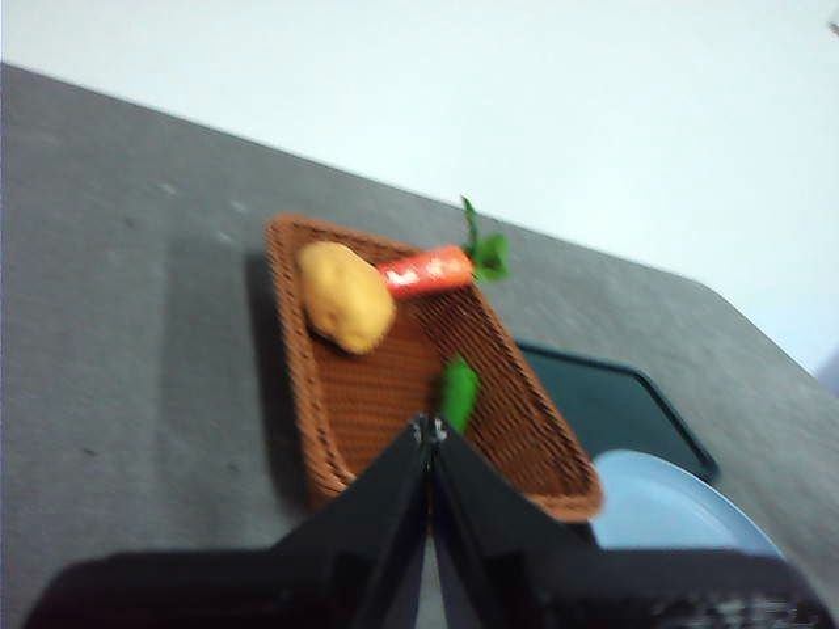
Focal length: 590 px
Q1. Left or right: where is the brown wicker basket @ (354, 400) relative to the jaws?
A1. I'm going with left.

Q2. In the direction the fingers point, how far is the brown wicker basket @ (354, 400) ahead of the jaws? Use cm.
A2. 26.2 cm forward.

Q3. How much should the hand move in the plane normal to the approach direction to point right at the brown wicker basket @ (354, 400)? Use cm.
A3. Go 5.3 cm left and 13.0 cm down.

